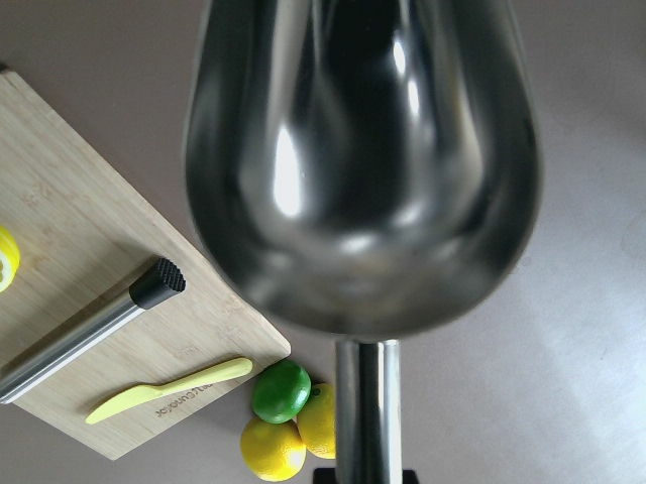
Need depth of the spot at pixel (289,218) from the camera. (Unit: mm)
132 mm

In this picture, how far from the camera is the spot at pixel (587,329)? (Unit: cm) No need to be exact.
54 cm

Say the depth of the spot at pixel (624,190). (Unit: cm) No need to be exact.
45 cm

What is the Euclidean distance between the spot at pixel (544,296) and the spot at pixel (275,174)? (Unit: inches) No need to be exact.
18 in

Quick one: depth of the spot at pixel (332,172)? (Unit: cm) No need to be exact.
13 cm

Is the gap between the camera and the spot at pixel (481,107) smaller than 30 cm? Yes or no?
yes

